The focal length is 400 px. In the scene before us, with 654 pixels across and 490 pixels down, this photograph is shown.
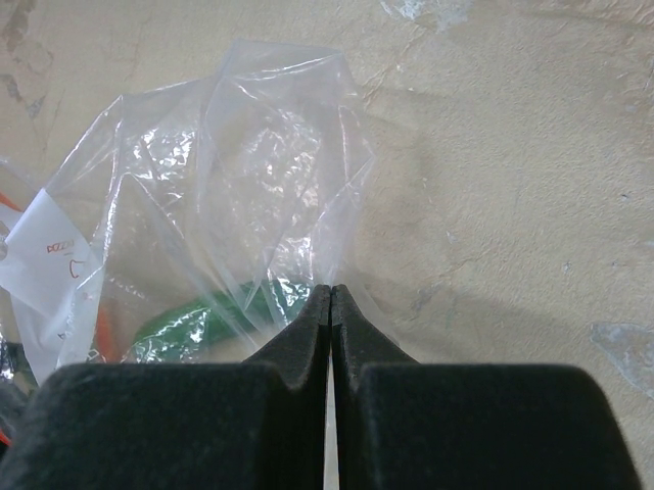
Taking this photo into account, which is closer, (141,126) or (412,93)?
(412,93)

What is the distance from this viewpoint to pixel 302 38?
7.97 inches

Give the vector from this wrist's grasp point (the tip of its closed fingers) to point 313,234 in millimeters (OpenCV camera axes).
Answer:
(-9, -24, 54)

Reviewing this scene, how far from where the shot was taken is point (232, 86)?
0.224 m

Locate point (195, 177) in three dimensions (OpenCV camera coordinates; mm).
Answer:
(-82, -44, 239)

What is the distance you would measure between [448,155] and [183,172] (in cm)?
15.8

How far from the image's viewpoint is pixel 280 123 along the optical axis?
0.691 feet

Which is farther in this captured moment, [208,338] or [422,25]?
[208,338]

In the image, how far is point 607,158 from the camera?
14.7 cm

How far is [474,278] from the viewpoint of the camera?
6.76 inches

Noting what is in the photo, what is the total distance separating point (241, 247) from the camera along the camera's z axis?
8.86 inches

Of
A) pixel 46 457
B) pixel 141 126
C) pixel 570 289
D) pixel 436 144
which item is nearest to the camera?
pixel 46 457

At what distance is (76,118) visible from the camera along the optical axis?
0.970 ft

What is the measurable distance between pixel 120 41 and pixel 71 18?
61mm

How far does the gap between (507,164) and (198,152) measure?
17.0 cm

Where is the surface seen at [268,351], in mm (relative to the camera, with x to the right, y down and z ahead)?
(-14, 22, 86)

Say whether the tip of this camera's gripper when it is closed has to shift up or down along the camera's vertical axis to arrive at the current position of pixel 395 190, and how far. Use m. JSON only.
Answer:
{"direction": "up", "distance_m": 0.044}

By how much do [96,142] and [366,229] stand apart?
0.215 m

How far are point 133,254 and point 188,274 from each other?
0.044 meters

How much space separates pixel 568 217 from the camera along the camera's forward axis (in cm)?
15.4

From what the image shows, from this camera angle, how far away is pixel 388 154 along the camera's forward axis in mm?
186

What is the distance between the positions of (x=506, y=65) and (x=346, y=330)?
5.16 inches

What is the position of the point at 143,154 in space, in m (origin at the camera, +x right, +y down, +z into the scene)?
(-0.123, -0.062, 0.258)

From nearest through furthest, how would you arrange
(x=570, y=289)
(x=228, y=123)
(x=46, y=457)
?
(x=46, y=457) → (x=570, y=289) → (x=228, y=123)

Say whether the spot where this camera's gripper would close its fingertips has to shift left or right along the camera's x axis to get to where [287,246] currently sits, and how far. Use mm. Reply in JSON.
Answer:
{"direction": "left", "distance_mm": 23}

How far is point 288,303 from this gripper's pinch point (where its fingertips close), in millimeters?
64
